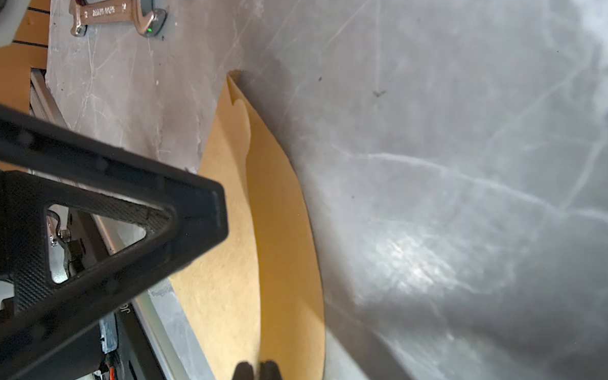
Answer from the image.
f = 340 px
**Checking: how far is pixel (310, 38) from my camera right now?**
~11.0 centimetres

**How much distance separates the camera from pixel (350, 375)?**
~11.2 centimetres

**camera to pixel (500, 80) distance pls**
~8.0 centimetres

**Given pixel (142, 23) and pixel (220, 39), return the one farther from the camera.**
pixel (142, 23)

**quick check: pixel (527, 316) or pixel (246, 285) closer to cam?**
pixel (527, 316)

**How far is pixel (500, 80) located from pixel (527, 316)?**
~4.8 centimetres

